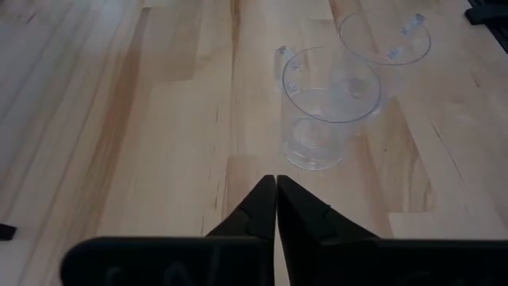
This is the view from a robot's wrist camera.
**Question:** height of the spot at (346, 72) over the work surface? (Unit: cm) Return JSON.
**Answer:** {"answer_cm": 0.0}

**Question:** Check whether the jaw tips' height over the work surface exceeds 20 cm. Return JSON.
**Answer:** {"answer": false}

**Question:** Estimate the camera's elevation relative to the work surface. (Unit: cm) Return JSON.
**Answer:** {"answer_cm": 22.4}

